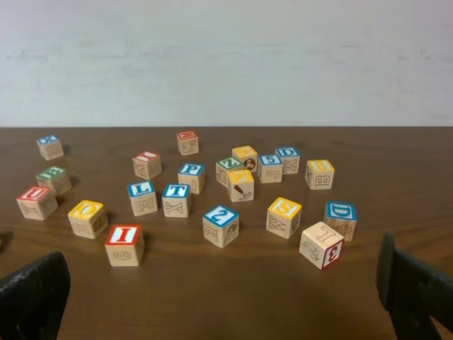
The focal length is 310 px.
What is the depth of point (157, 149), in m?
0.54
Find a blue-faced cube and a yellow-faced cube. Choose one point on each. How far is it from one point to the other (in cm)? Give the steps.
Blue-faced cube: at (340, 213), depth ≈ 33.7 cm
Yellow-faced cube: at (88, 220), depth ≈ 33.6 cm
Gap in the image plane ≈ 27.8 cm
Depth gap = 33.7 − 33.6 = 0.1 cm
Distance = √(gap in the image plane² + depth gap²) = √(27.8² + 0.1²) = 27.8 cm
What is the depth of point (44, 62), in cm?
57.5
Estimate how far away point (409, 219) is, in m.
0.37
